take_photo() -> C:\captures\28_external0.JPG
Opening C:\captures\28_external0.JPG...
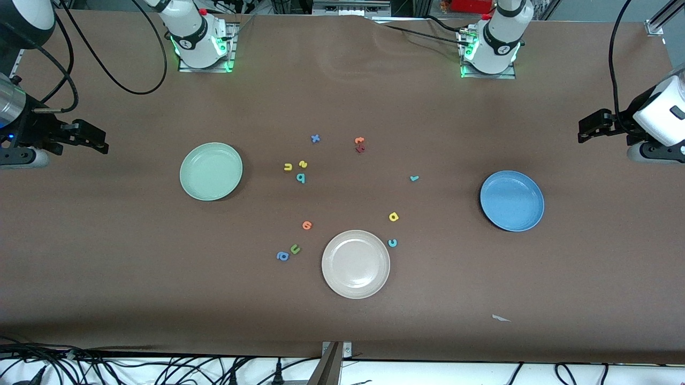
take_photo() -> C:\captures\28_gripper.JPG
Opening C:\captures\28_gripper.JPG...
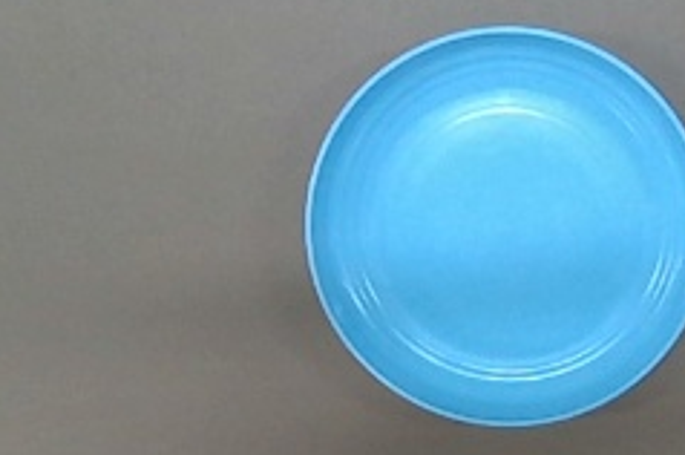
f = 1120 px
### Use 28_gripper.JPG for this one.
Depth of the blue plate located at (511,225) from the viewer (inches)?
22.1 in.

